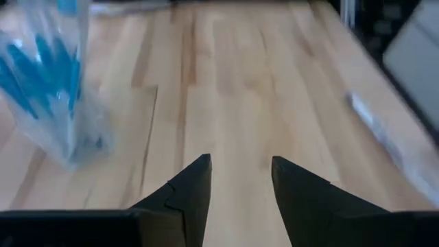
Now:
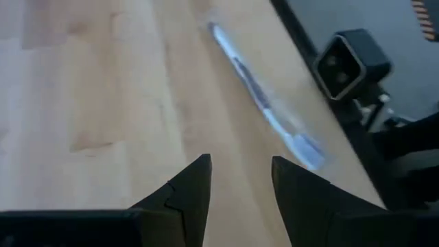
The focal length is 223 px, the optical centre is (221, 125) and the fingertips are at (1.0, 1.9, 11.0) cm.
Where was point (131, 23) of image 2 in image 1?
[287, 86]
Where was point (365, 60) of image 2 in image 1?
out of view
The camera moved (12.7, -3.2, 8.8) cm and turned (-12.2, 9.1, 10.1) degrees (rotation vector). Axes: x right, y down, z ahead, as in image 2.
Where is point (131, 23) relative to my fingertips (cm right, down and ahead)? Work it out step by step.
In image 1: (287, 86)
Lens distortion: small
Without the rotation = (287, 86) rotated by (12.2, -9.1, -10.1) degrees = (241, 28)
Shift in x = 241 - 131 = 110 px
Pixels from centre = 241 - 221 = 20 px
Depth = (focal length · move right - pixels from centre · move ahead) / shift = (223 · 12.7 - 20 · 8.8) / 110 = (2832.1 - 176) / 110 = 2656.1 / 110 = 24.1 cm
Right of the camera = (x - centre x) · depth / focal length = (131 - 221) · 24.1 / 223 = -9.7 cm
Down from the camera = (y - centre y) · depth / focal length = (23 - 125) · 24.1 / 223 = -11.0 cm
Offset = (right, down, depth) - fingertips = (-9.7, -11.0, 24.1) - (1.0, 1.9, 11.0) = (-10.7, -12.9, 13.1) cm
Between the fingers? no
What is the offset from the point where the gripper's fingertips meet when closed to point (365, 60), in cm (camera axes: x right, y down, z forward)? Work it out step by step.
In image 1: out of view, so can't triangulate
Estimated depth ≈ 16.7 cm
Right of the camera ≈ 11.0 cm
Down from the camera ≈ -5.0 cm
Offset = (right, down, depth) - fingertips = (11.0, -5.0, 16.7) - (1.0, 1.9, 11.0) = (10.0, -6.9, 5.7) cm
Between the fingers? no
